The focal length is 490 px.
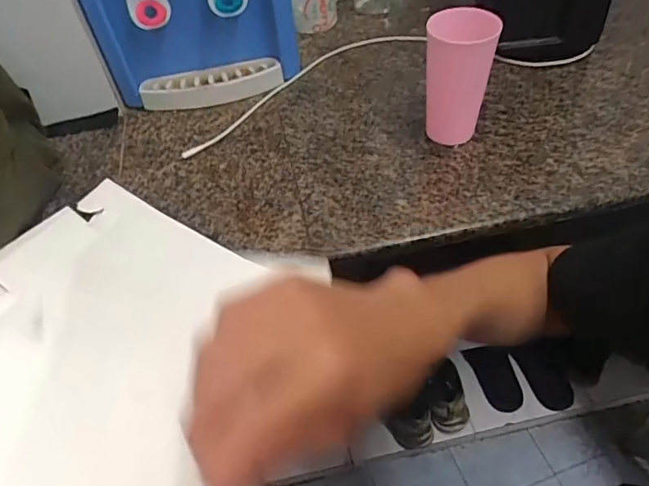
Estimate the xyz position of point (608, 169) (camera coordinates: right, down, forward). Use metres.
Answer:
(0.339, -0.088, 0.588)

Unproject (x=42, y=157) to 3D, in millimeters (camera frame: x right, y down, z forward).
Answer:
(-356, -108, 621)

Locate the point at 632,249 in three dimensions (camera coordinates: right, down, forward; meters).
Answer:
(0.368, 0.008, 0.590)

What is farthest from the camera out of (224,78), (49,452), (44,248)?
(224,78)

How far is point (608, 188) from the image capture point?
22.33 inches

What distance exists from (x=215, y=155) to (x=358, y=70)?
29.1 centimetres

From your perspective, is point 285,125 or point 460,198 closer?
point 460,198

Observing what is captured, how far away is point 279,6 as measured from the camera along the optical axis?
2.245 ft

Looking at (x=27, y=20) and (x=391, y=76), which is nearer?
(x=27, y=20)

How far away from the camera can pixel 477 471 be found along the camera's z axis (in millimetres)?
1160

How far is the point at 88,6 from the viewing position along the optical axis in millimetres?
620

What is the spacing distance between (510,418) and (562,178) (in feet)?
2.718

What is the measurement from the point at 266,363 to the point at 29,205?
502 mm

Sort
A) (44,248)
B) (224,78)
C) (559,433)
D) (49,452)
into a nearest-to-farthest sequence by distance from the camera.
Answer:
(49,452), (44,248), (224,78), (559,433)

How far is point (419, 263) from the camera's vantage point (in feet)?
1.852

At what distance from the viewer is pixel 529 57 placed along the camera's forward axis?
2.467 ft

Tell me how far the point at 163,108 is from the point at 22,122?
0.616 feet

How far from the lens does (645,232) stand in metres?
0.584

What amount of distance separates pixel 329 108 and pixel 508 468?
0.954m

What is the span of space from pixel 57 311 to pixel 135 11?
0.389m

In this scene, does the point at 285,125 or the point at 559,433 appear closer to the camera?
the point at 285,125

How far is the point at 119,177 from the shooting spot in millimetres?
647

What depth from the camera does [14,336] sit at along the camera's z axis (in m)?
0.487
